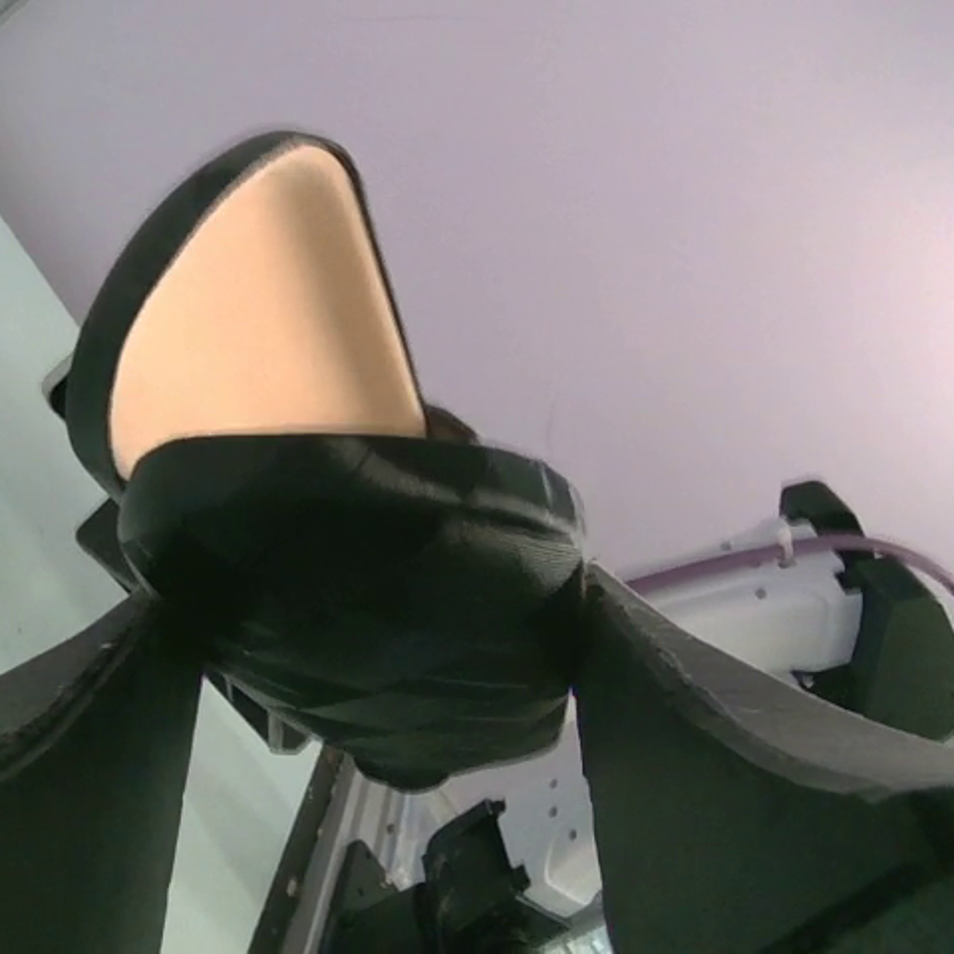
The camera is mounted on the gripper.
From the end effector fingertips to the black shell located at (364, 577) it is 3.9 cm.
